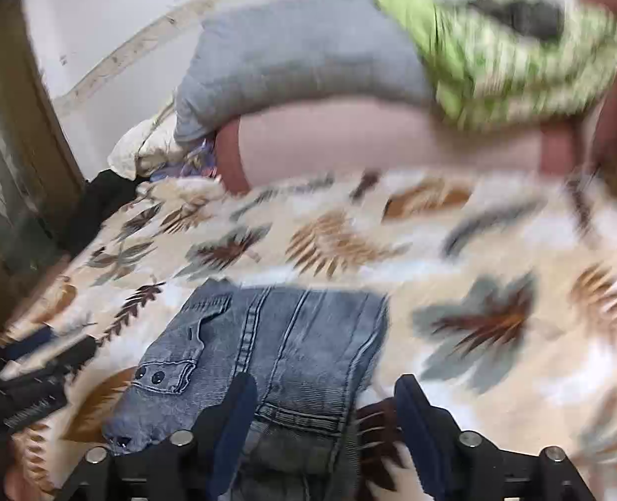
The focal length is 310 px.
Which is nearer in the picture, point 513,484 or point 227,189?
point 513,484

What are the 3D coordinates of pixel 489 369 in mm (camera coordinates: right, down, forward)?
(157, 98, 215)

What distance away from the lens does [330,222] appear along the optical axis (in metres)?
0.463

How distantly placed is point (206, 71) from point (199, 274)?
48.2cm

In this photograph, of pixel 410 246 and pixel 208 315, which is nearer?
pixel 208 315

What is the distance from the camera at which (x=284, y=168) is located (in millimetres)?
645

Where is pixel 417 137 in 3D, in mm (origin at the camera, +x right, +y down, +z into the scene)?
(203, -223, 532)

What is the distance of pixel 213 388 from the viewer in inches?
8.07

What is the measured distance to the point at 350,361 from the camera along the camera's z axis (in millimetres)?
198

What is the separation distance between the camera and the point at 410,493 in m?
0.149

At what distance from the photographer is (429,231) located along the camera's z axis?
1.283 feet

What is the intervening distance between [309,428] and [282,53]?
0.627 meters

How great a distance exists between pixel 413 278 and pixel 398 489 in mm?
222

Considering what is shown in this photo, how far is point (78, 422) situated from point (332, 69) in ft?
2.237

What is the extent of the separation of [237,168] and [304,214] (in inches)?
10.63

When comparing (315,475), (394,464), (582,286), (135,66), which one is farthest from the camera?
(135,66)

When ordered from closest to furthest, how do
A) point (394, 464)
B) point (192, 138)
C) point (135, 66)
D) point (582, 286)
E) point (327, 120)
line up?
point (394, 464), point (582, 286), point (327, 120), point (192, 138), point (135, 66)

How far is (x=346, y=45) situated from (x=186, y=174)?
1.576 feet

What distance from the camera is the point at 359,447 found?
18.6 centimetres

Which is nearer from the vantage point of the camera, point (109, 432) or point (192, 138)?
point (109, 432)

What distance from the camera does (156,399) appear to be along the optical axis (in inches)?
8.01

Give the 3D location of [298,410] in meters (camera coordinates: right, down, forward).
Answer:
(-0.007, 0.101, 0.175)

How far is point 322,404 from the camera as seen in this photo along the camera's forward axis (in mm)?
174
